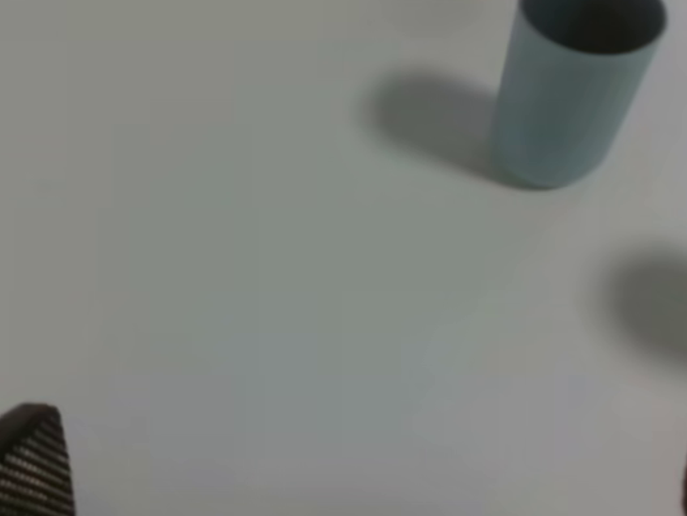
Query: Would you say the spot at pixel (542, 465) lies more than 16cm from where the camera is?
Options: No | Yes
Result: Yes
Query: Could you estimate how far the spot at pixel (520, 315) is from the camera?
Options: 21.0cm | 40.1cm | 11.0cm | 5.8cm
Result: 40.1cm
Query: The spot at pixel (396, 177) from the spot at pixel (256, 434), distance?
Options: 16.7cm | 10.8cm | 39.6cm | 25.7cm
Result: 16.7cm
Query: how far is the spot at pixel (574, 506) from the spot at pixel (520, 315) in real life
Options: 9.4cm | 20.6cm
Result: 9.4cm
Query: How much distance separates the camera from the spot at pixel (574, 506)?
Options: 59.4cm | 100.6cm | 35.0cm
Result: 35.0cm
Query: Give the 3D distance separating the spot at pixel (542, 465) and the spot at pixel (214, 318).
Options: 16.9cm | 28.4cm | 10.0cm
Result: 16.9cm
